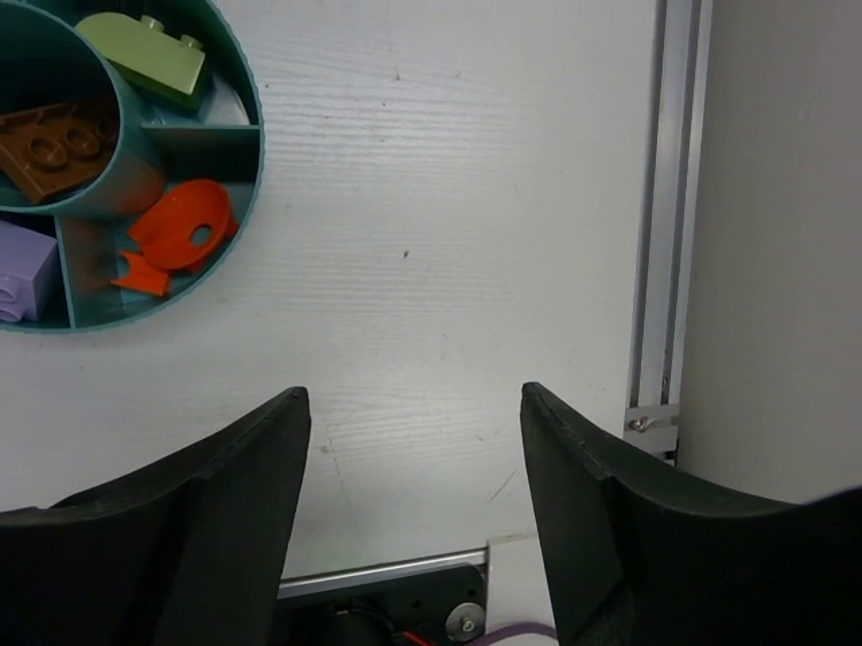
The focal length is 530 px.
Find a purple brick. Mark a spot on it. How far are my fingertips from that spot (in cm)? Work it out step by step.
Where the fingertips would meet: pixel (415, 395), depth ≈ 14.9 cm
Purple brick: pixel (28, 252), depth ≈ 18.1 cm
Ahead = object depth − fingertip depth = 18.1 − 14.9 = 3.2 cm
Right of the fingertips ≈ -13.4 cm
Down from the fingertips ≈ -4.5 cm
Straight-line distance = √(ahead² + right² + down²) = √(3.2² + (-13.4)² + (-4.5)²) = 14.5 cm
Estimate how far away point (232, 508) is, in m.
0.09
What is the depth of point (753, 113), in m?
0.38
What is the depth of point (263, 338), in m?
0.31
